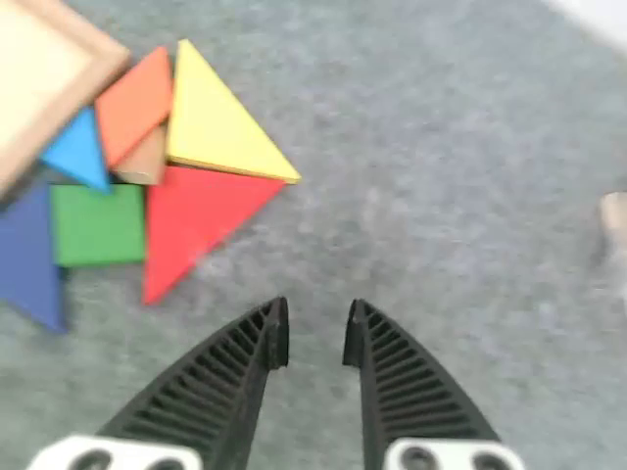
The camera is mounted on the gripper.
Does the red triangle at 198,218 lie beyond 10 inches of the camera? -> Nope
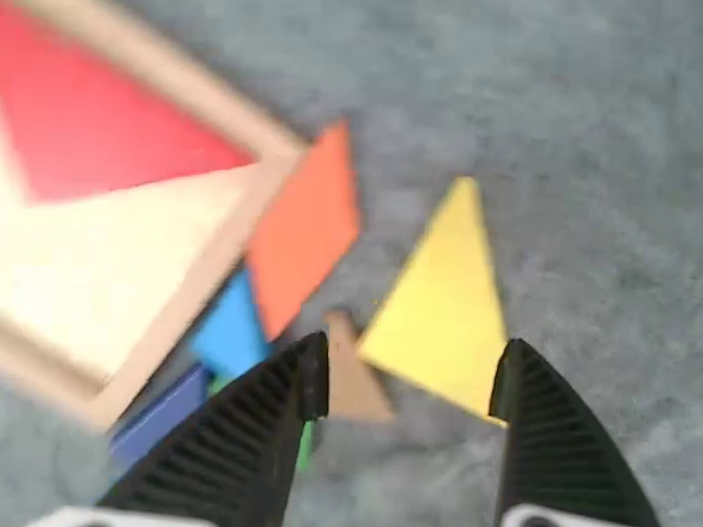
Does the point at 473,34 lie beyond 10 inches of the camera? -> Nope
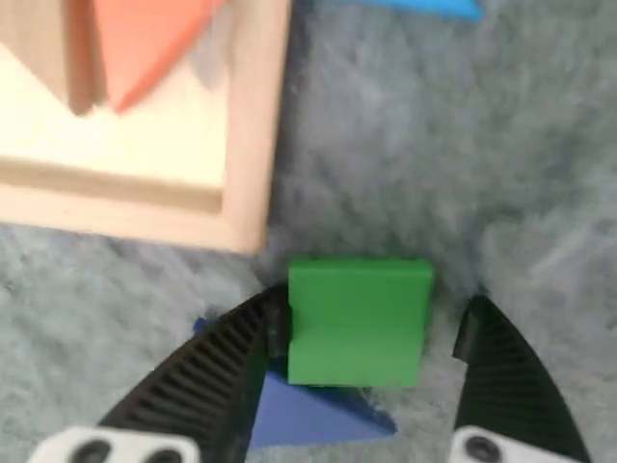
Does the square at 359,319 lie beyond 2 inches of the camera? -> Yep
